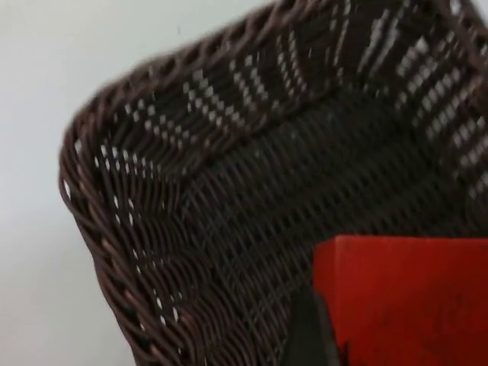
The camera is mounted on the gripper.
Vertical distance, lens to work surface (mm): 245
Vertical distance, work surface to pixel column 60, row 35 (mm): 0
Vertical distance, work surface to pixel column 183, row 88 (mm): 56
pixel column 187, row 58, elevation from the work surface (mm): 61
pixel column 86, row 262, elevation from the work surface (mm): 0
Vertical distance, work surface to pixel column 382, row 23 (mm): 42
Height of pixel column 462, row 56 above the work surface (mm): 50
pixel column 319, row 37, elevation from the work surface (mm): 48
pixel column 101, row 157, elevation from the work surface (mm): 55
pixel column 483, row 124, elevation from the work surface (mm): 40
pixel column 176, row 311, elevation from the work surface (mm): 43
